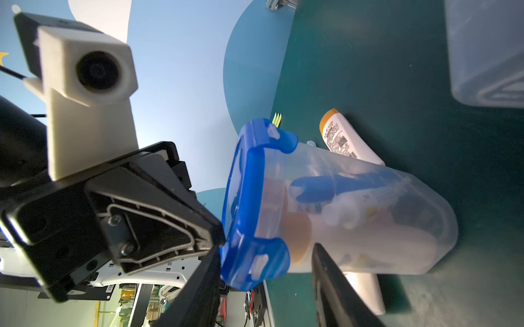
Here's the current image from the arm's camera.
| left/right shift for the white bottle near (x=342, y=140) | 9.1 centimetres right |
| planar fingertip move to the blue lid near (x=244, y=249) | 0.9 centimetres left and 1.4 centimetres up |
| TCP centering move for the yellow cap near (x=322, y=123) | 8.5 centimetres right and 0.5 centimetres up |
| forward reach from the fingertips to the white bottle near (x=342, y=140) | 13.4 centimetres |
| the blue lid near (x=244, y=249) distance to camera | 8.4 centimetres |
